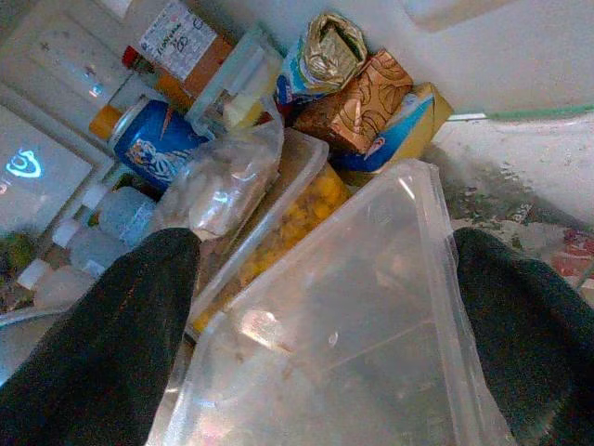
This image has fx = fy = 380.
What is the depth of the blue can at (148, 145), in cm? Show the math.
Physical size ≈ 6.8 cm
Edges: (130, 167), (177, 113)
Size in pixels = sqrt((177 - 130)^2 + (167 - 113)^2) = 72 px
Distance = focal length * physical size / size in pixels = 380 * 6.8 / 72 = 35.9 cm
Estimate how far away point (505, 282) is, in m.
0.075
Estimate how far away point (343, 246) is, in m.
0.158
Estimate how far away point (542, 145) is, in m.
0.207
